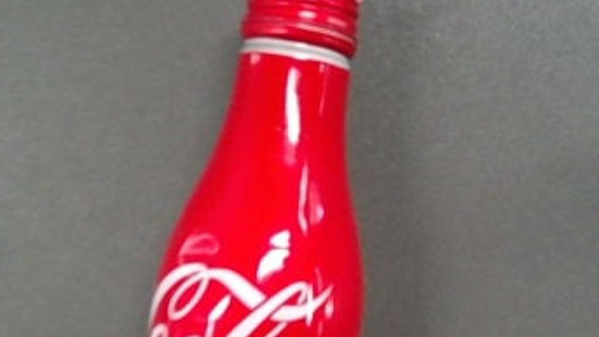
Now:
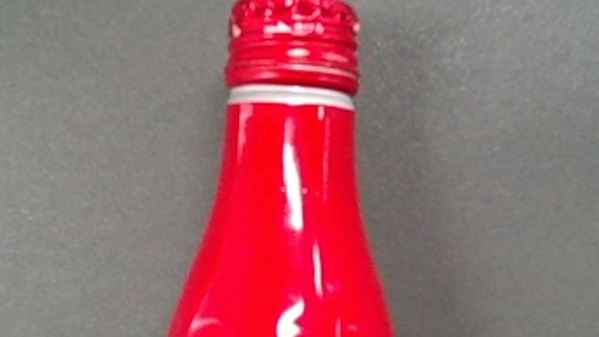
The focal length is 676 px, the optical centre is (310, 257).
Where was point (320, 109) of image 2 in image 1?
[321, 65]
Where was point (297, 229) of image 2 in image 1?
[289, 165]
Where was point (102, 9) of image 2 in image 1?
out of view
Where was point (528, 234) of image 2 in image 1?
[491, 196]
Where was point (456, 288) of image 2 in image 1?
[423, 236]
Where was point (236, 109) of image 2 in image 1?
[248, 57]
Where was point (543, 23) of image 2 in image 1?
[525, 11]
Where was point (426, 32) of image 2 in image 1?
[422, 7]
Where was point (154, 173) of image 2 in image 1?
[168, 105]
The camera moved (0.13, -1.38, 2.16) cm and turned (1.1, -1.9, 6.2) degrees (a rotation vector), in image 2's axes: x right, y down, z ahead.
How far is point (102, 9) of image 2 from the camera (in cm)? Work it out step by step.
In image 1: out of view, so can't triangulate
Estimated depth ≈ 16.6 cm
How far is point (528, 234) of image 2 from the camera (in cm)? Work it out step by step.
In image 1: (491, 196)
Lens distortion: small
With the camera's turn undone = (491, 196) rotated by (-1.1, 1.9, -6.2) degrees = (508, 188)
Disparity in y = 188 - 234 = -46 px
Pixels from centre = 188 - 257 = -69 px
Depth = (focal length * move down - pixels from centre * move ahead) / disparity = (676 * (-1.38) - (-69) * 2.16) / (-46) = (-932.88 - (-149.04)) / (-46) = -783.84 / (-46) = 17.0 cm
